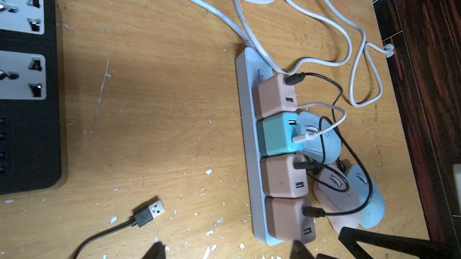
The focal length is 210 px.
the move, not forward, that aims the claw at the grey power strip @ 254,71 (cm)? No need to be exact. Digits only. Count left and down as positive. (-4, -3)
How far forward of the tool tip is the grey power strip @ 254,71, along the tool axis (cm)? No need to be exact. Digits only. 21
